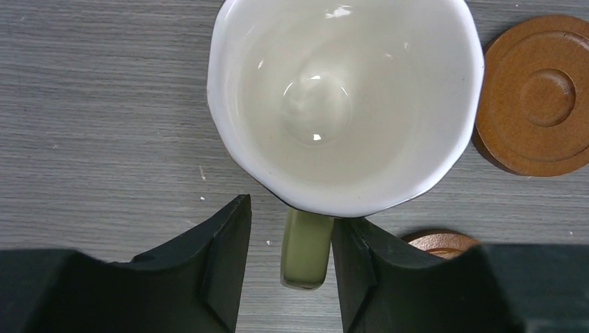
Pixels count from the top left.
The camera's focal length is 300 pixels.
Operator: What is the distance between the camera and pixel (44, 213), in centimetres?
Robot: 21 cm
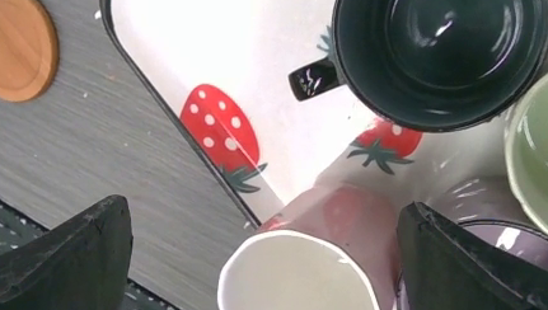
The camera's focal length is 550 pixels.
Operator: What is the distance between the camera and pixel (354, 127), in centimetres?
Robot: 34 cm
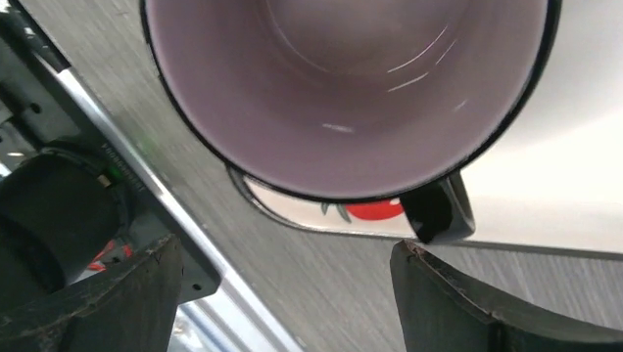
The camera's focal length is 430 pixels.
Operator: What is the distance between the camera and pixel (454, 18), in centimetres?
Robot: 16 cm
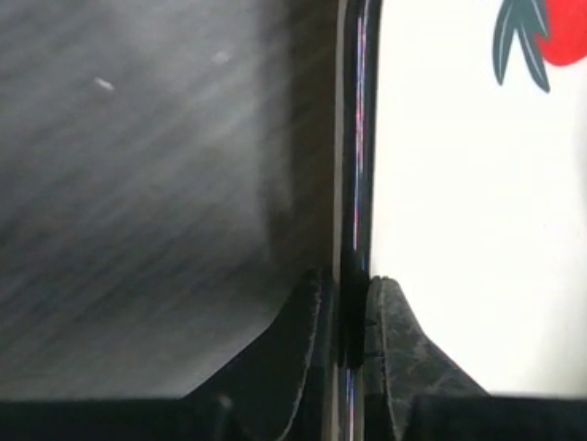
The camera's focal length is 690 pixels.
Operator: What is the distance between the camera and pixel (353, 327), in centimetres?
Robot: 11 cm
